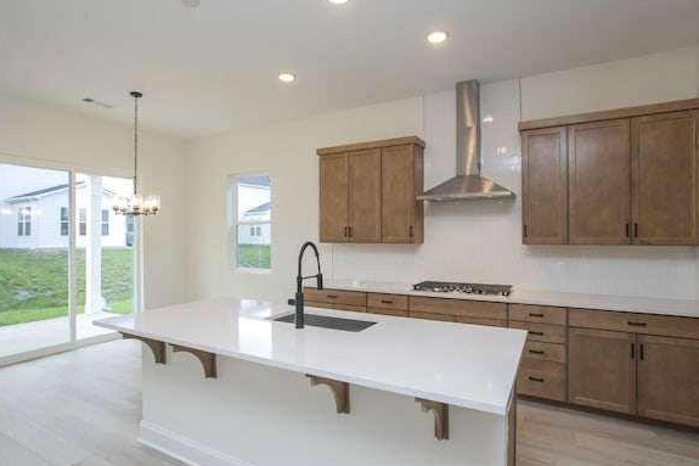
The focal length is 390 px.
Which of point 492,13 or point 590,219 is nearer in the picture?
point 492,13

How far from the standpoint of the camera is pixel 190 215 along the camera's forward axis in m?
6.12

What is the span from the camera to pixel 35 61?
330 centimetres

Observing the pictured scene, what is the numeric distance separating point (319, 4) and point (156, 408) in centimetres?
284

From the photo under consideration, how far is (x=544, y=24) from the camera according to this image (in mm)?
2686

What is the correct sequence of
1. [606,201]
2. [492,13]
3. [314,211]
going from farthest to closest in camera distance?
[314,211]
[606,201]
[492,13]

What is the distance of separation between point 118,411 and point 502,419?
9.80 feet

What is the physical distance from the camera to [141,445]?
8.51ft

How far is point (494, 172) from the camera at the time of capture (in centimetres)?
375

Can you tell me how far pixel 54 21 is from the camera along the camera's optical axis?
2.67 meters

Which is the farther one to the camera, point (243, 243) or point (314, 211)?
point (243, 243)

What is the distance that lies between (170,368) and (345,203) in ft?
7.72

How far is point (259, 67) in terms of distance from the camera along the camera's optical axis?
3416mm

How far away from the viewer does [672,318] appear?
103 inches

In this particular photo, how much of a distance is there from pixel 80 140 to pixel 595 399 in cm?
600

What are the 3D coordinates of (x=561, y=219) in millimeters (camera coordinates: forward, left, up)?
(3182, -1762, 112)

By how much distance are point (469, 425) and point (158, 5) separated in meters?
2.96

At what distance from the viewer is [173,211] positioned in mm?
5946

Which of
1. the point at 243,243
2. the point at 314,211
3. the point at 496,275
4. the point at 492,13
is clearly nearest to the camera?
the point at 492,13

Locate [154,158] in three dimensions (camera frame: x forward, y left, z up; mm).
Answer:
(5665, 2828, 1081)

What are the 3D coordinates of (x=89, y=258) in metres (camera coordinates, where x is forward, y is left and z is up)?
(4.99, 3.32, -0.33)

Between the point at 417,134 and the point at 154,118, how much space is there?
10.9ft

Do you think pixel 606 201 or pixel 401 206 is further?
pixel 401 206
